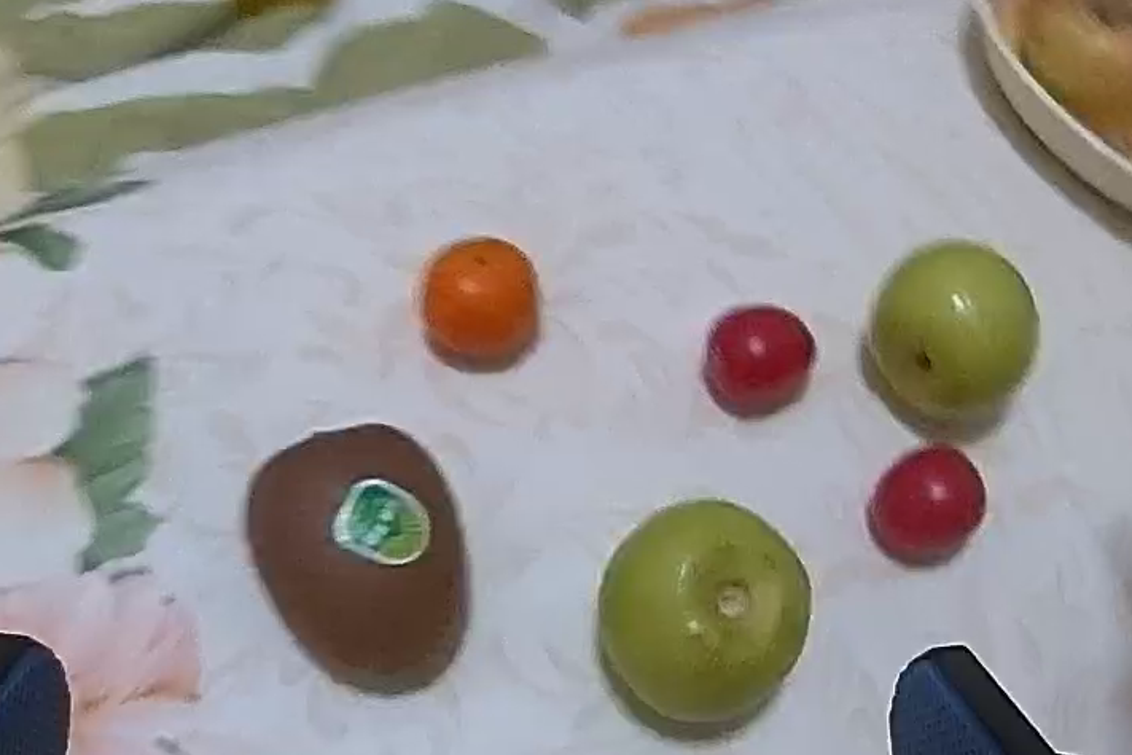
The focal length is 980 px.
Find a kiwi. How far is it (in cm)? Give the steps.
Pixel: (354, 537)
Opposite edges: (268, 593), (460, 529)
Size in the image = √((460 − 268)² + (593 − 529)²) = 202 px
Actual size ≈ 4.8 cm
Depth = focal length × actual size / size in the image = 980 × 4.8 / 202 = 23.3 cm
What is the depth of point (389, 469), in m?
0.23
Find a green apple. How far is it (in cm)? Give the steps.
Pixel: (699, 596)
Opposite edges: (624, 690), (781, 533)
Size in the image = √((781 − 624)² + (690 − 533)²) = 222 px
Actual size ≈ 5.1 cm
Depth = focal length × actual size / size in the image = 980 × 5.1 / 222 = 22.5 cm
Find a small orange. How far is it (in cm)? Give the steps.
Pixel: (478, 285)
Opposite edges: (479, 238), (479, 367)
Size in the image = 367 − 238 = 129 px
Actual size ≈ 3.8 cm
Depth = focal length × actual size / size in the image = 980 × 3.8 / 129 = 28.9 cm
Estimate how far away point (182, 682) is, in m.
0.24
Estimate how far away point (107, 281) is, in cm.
31.1
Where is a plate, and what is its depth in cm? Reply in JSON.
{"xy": [1097, 164], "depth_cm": 32.9}
